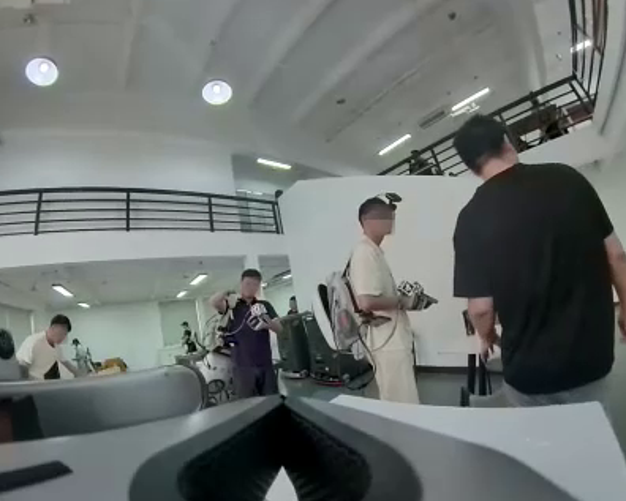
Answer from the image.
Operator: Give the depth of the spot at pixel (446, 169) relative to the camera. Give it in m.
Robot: 4.03
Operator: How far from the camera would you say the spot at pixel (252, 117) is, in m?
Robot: 5.39
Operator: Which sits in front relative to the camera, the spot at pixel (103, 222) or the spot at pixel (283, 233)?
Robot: spot at pixel (103, 222)
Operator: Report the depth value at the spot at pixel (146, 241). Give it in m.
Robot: 3.38
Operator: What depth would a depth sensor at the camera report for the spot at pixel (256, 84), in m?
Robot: 4.55
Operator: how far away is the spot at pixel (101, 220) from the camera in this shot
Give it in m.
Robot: 3.02
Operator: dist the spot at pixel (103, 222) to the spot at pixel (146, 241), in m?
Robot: 0.78
